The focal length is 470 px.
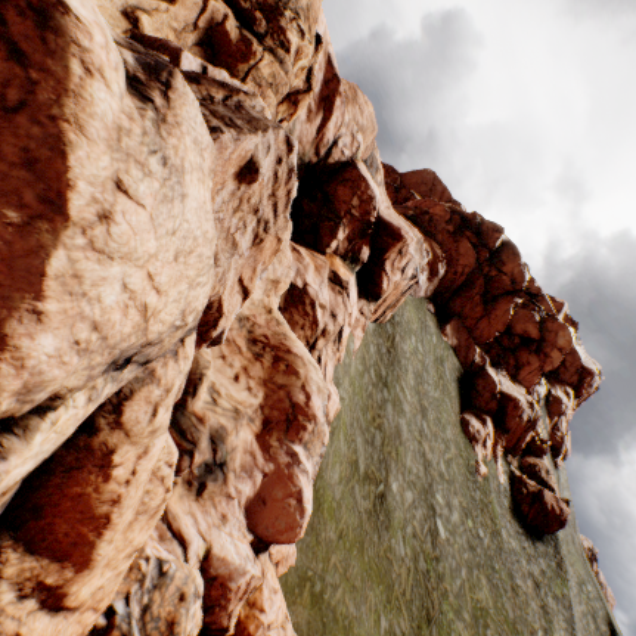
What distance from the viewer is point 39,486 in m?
4.99

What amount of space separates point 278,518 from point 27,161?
1328 centimetres

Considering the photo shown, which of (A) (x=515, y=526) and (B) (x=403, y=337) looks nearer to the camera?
(B) (x=403, y=337)

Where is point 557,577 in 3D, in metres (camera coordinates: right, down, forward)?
(23.83, 25.66, 47.33)

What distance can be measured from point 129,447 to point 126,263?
267 cm

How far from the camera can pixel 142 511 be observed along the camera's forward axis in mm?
6643

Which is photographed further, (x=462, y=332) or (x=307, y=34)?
(x=462, y=332)

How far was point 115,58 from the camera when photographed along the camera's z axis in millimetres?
3374

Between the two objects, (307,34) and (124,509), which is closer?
(124,509)

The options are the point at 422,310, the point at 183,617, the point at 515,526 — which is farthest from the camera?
the point at 515,526

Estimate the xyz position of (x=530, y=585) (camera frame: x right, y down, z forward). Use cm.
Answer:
(1900, 2365, 4251)

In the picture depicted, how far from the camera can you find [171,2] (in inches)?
473

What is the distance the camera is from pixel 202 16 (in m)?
12.9

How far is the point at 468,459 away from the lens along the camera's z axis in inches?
1712

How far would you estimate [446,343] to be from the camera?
4751 cm

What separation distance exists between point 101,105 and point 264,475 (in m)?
12.8

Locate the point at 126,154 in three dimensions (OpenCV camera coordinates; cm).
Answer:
(-137, -119, 339)

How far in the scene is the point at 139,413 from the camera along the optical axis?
5415mm

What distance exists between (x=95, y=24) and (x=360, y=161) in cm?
2440

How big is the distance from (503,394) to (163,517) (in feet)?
148

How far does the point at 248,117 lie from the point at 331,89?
47.8 feet

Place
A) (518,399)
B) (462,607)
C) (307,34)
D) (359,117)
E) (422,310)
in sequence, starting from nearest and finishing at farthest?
(307,34), (359,117), (462,607), (422,310), (518,399)

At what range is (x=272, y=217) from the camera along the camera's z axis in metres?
11.1
